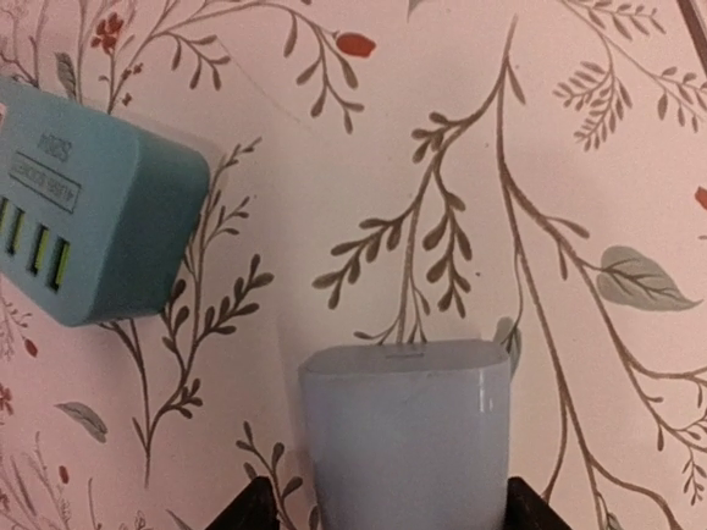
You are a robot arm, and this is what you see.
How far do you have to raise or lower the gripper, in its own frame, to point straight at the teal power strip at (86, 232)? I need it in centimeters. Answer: You'd move 6.6 cm up.
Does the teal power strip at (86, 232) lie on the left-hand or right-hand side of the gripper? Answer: Left, as far as I can tell.
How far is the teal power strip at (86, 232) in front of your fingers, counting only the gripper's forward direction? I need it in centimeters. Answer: About 0.9 cm.
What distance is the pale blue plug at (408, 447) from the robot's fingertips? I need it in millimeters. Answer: Approximately 30 mm.
